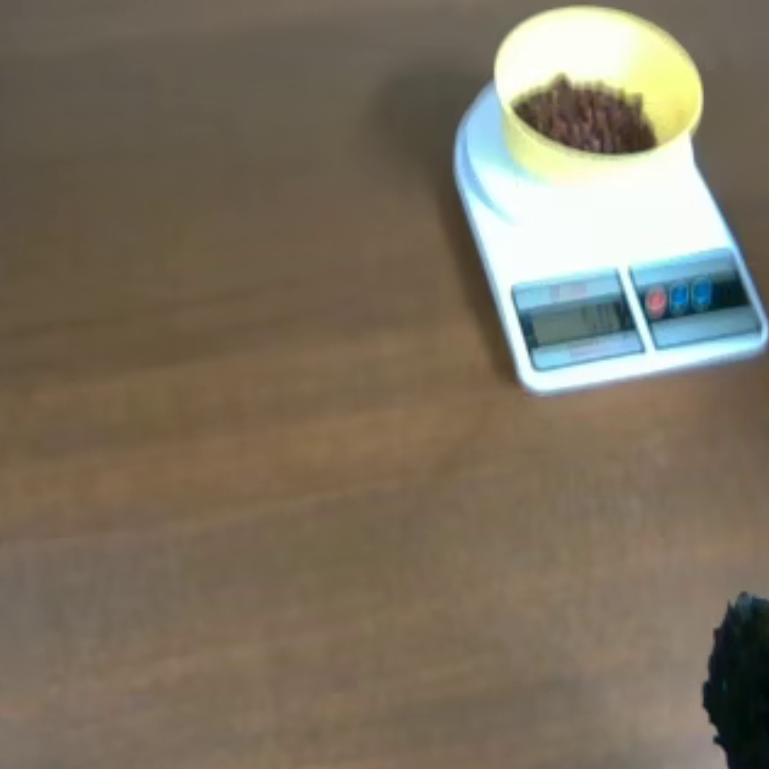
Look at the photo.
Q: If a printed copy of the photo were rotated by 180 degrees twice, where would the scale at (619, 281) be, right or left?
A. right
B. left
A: A.
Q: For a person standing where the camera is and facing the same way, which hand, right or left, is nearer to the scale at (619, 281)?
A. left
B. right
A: B.
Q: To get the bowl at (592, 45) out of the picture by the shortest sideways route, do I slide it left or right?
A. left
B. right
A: B.
